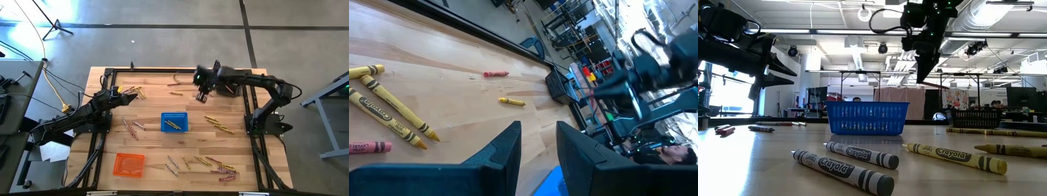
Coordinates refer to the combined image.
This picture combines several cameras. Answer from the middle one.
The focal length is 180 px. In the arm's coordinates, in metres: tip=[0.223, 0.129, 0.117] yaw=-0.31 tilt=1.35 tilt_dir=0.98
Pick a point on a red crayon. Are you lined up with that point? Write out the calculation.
Red crayon: at (496, 73)
Spot straight below the gripper: (421, 188)
Offset right in the picture ~ 0.046 m
Offset up in the picture ~ 0.247 m
Picture right, in the arm's axes = (cos(yaw), sin(yaw)) = (cos(-0.31), sin(-0.31)) = (0.952, -0.305)
Picture up, in the arm's axes = (-sin(yaw), cos(yaw)) = (0.305, 0.952)
Move = offset right * picture right + offset up * picture up = 0.046 * (0.952, -0.305) + 0.247 * (0.305, 0.952) = (0.119, 0.221) m
New position = tip + move = (0.223, 0.129) + (0.119, 0.221) = (0.342, 0.350) m
Distance to move = sqrt(0.119**2 + 0.221**2) = 0.251 m
Lined up (within 0.02 m)? 0.251 >= 0.02, so no
